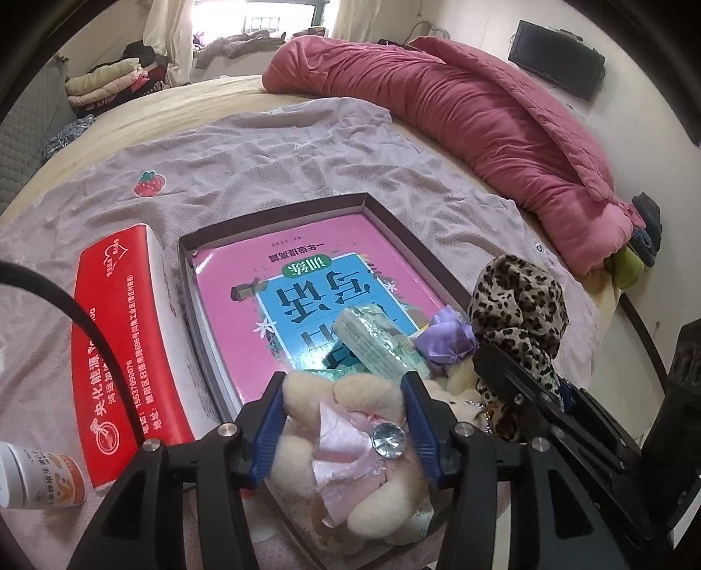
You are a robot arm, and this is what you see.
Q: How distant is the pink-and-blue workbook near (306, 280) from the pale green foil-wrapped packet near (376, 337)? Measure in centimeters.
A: 10.7
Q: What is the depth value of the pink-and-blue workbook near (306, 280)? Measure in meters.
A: 0.247
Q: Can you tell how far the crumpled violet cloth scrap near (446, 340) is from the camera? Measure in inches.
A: 6.7
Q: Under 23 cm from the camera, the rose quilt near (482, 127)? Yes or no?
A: no
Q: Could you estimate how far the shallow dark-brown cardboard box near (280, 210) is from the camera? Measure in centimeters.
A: 26.7
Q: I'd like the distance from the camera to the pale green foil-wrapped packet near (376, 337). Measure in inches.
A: 6.6
